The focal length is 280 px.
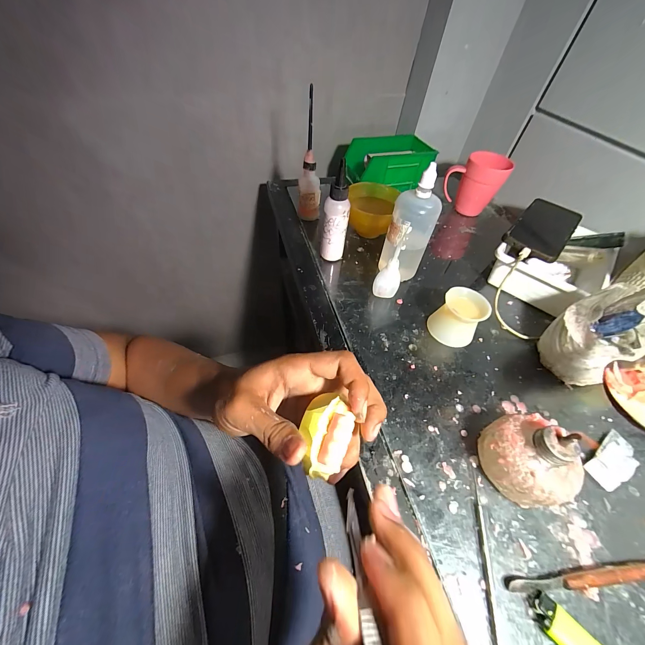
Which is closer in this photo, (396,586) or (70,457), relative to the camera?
(396,586)

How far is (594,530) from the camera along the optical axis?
9.91 inches

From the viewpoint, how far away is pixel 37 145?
0.527m

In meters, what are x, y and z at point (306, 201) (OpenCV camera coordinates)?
(-0.028, -0.216, 0.495)

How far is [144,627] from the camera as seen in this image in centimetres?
16.4

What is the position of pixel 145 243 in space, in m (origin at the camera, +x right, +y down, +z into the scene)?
(-0.479, -0.213, 0.746)

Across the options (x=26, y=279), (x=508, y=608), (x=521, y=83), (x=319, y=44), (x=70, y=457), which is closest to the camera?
(x=70, y=457)

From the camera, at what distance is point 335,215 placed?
39.0 cm

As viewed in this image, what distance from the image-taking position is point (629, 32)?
443 millimetres

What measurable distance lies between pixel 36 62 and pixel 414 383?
2.344ft

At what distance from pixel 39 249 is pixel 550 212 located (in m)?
1.109

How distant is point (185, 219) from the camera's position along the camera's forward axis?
2.318 feet

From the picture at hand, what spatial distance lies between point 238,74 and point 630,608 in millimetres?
871

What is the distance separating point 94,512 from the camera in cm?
17.9

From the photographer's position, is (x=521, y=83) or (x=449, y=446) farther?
(x=521, y=83)

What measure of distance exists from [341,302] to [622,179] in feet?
2.146

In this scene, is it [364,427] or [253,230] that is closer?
[364,427]

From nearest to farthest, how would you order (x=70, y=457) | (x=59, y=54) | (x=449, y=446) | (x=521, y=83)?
(x=70, y=457) < (x=449, y=446) < (x=59, y=54) < (x=521, y=83)

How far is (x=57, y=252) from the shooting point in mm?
702

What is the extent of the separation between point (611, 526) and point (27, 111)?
976 millimetres

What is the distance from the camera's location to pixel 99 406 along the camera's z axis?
228mm

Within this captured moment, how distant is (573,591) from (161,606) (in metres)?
0.315

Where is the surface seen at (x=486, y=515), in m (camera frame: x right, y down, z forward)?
(0.152, 0.178, 0.255)
